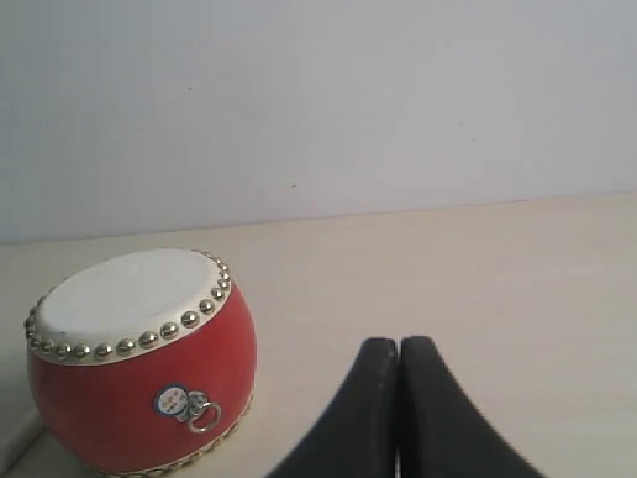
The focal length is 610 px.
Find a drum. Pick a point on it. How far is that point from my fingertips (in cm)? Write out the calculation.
Where the fingertips would meet: at (401, 383), depth ≈ 12.0 cm
Drum: at (141, 342), depth ≈ 34.1 cm
Ahead = object depth − fingertip depth = 34.1 − 12.0 = 22.1 cm
Right of the fingertips ≈ -14.2 cm
Down from the fingertips ≈ 3.9 cm
Distance = √(ahead² + right² + down²) = √(22.1² + (-14.2)² + 3.9²) = 26.6 cm
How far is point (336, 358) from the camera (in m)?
0.468
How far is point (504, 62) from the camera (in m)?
0.638
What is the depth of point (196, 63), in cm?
63.5
